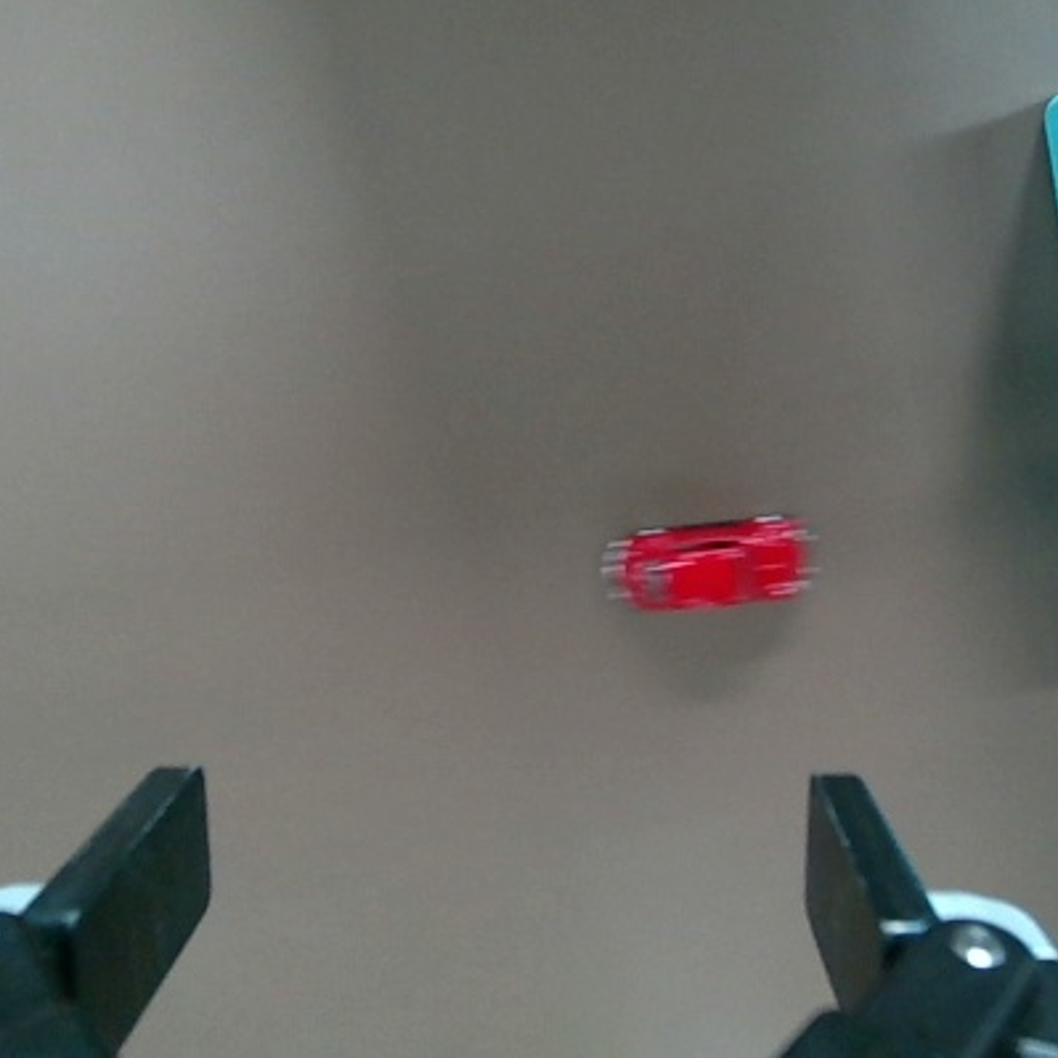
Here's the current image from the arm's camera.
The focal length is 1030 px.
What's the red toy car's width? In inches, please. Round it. 2 inches
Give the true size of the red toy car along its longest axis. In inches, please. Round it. 5 inches
